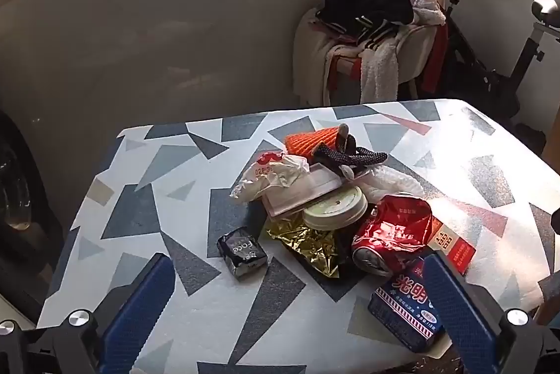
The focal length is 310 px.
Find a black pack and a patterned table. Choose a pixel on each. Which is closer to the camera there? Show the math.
Black pack: at (242, 252), depth ≈ 38.0 cm
Patterned table: at (179, 154), depth ≈ 60.6 cm
Depths: 38.0 < 60.6
Closer: black pack
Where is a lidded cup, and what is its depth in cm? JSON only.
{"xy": [334, 209], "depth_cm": 38.0}
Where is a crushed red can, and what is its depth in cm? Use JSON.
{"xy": [391, 233], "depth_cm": 33.9}
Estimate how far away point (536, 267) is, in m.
0.326
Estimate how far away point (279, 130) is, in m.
0.664
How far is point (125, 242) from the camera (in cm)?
41.4
